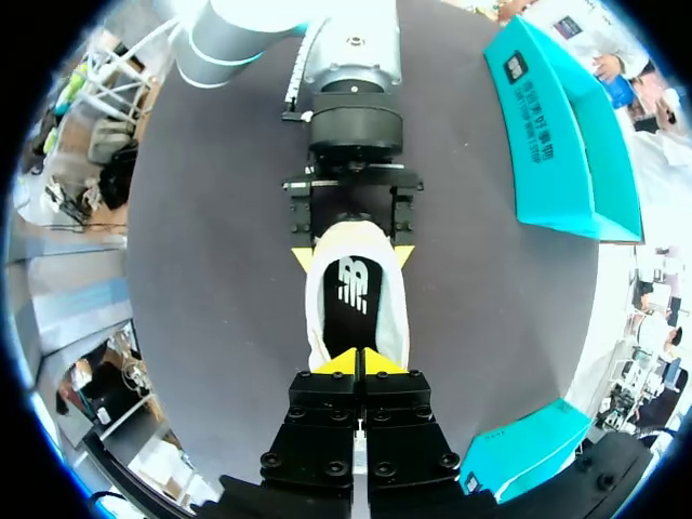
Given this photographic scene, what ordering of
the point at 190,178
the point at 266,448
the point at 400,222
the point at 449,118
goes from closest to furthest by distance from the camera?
the point at 400,222
the point at 190,178
the point at 449,118
the point at 266,448

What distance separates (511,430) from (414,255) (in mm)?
436

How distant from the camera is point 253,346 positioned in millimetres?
267

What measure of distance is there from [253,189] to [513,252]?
0.371 meters

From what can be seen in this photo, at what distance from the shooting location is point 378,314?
0.759 feet

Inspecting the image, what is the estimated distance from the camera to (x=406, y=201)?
21.2 centimetres

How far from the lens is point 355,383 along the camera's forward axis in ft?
0.276

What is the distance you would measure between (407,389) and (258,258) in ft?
0.779

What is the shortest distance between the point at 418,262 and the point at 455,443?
372 mm

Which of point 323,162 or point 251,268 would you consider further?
point 251,268

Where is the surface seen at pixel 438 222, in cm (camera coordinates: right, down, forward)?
(9.8, -5.5, 27.3)

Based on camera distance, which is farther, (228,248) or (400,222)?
(228,248)

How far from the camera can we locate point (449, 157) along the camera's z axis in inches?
10.49

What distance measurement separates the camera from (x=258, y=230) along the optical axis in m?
0.255

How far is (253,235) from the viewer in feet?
0.837

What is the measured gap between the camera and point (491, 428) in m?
0.320

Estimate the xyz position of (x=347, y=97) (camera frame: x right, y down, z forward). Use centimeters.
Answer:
(-1.1, -13.2, 14.3)

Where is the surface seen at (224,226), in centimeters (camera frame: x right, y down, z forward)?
(-17.4, -5.0, 25.0)

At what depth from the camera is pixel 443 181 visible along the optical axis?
0.269 metres

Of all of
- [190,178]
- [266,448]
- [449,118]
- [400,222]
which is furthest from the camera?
[266,448]

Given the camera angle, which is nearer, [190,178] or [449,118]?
[190,178]

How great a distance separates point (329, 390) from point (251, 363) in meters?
0.256

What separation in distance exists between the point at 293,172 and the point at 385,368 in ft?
0.796
